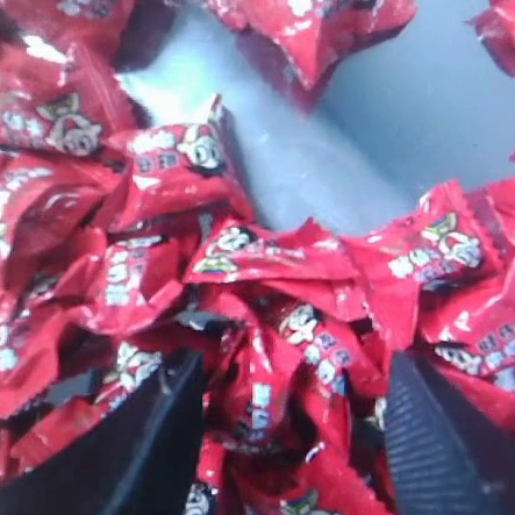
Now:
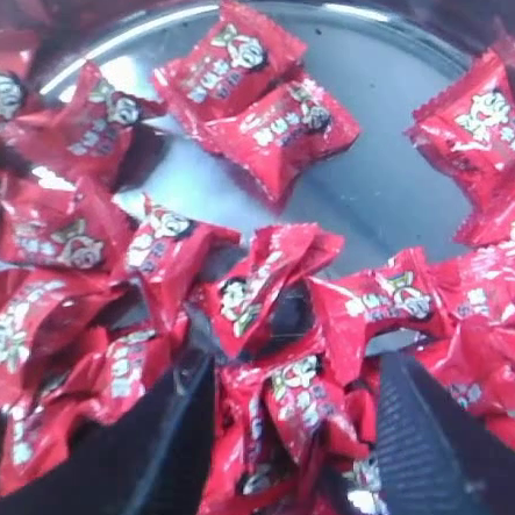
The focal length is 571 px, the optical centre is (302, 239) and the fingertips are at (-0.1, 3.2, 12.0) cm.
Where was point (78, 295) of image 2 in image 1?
[68, 186]
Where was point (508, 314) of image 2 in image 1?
out of view
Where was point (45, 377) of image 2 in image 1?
[34, 278]
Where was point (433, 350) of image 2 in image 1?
[483, 286]
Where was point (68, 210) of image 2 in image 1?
[58, 82]
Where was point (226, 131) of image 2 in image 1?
out of view
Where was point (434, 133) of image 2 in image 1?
[510, 19]
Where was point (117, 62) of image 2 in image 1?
out of view
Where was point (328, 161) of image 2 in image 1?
[373, 48]
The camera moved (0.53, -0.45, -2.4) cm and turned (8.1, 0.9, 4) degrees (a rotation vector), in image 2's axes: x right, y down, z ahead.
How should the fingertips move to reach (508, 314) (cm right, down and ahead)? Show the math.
Same point in image 1: out of view, so can't triangulate
Estimated depth ≈ 15.1 cm
Right of the camera = (x − centre x) × depth / focal length = (508 − 302) × 15.1 / 571 = 5.4 cm
Down from the camera = (y − centre y) × depth / focal length = (314 − 239) × 15.1 / 571 = 2.0 cm
Offset = (right, down, depth) − fingertips = (5.4, 2.0, 15.1) − (-0.1, 3.2, 12.0) = (5.5, -1.2, 3.1) cm
Would the fingertips close on that exact spot? no
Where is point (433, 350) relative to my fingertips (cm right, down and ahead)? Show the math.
Same point in image 1: (483, 286)
Lens distortion: small
With the camera's turn undone = (483, 286) rotated by (-8.1, -0.9, -4) degrees = (482, 355)
Parallax in x = 482 − 433 = 49 px
Pixels from centre = 482 − 302 = 180 px
Depth = (focal length × move right − pixels from centre × move ahead) / parallax = (571 × 0.53 − 180 × (-2.4)) / 49 = (302.63 − (-432)) / 49 = 734.63 / 49 = 15.0 cm
Right of the camera = (x − centre x) × depth / focal length = (433 − 302) × 15.0 / 571 = 3.4 cm
Down from the camera = (y − centre y) × depth / focal length = (350 − 239) × 15.0 / 571 = 2.9 cm
Offset = (right, down, depth) − fingertips = (3.4, 2.9, 15.0) − (-0.1, 3.2, 12.0) = (3.5, -0.3, 3.0) cm
Would the fingertips close on that exact spot? no
